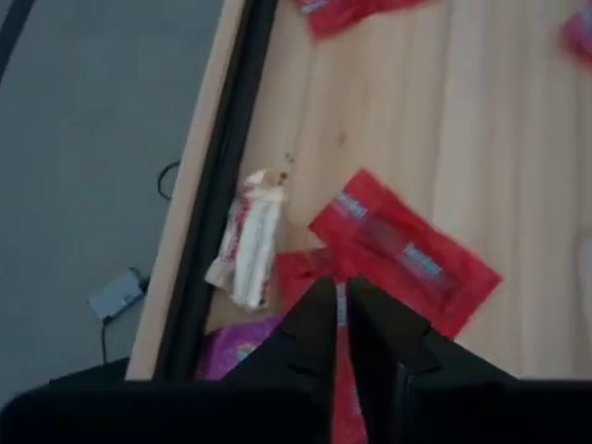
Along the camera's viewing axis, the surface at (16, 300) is 108.2 cm out.
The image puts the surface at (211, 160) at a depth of 25.4 cm.
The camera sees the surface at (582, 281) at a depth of 24.5 cm.
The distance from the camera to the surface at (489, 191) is 26.1 cm.
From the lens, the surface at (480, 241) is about 25.3 cm away.
